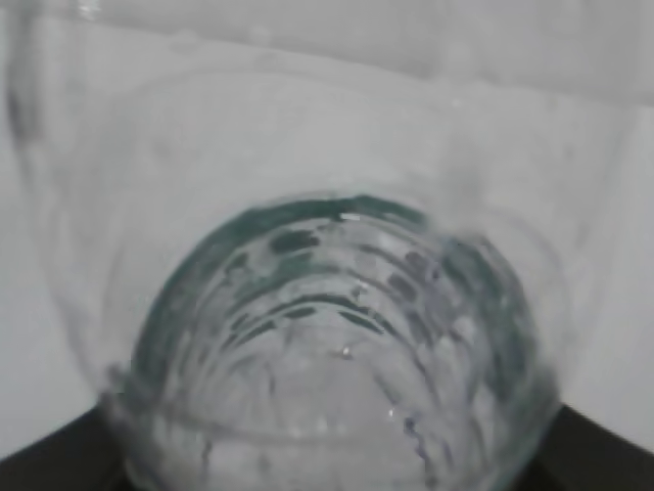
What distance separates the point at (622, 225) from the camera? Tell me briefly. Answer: That's 29 cm.
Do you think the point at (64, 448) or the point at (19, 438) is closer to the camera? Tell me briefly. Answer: The point at (64, 448) is in front.
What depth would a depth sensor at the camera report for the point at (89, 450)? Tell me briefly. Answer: It's roughly 7 cm from the lens.
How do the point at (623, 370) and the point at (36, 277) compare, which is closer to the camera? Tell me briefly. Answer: the point at (623, 370)
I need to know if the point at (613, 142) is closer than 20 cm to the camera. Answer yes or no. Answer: no
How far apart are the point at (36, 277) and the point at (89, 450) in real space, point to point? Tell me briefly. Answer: Estimated: 25 cm.
